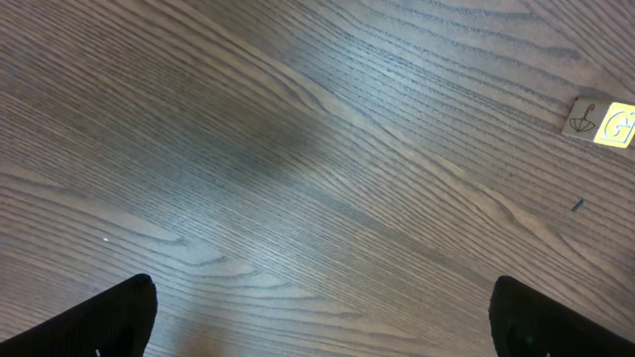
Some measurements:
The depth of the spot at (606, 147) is 271 mm.
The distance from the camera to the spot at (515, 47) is 236 mm.
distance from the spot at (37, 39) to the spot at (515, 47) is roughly 330 mm
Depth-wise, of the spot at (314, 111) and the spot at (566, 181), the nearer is the spot at (314, 111).
